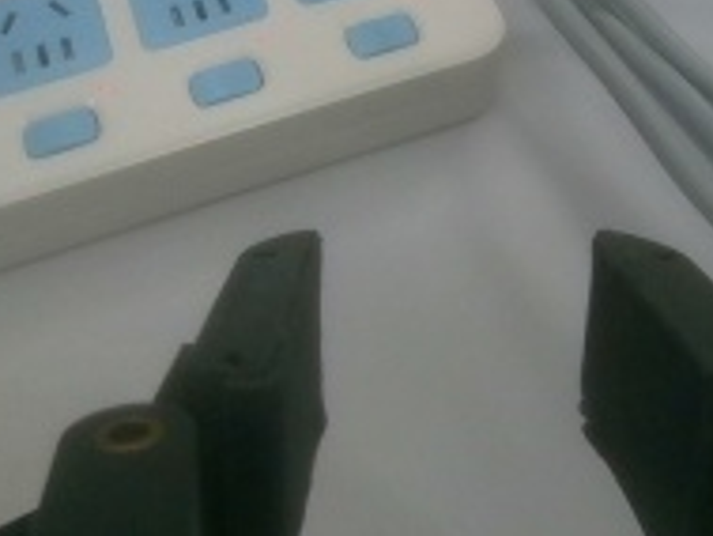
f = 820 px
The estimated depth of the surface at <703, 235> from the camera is 215 mm.
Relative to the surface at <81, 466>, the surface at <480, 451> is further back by 128 mm.
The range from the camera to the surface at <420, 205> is 222 mm.
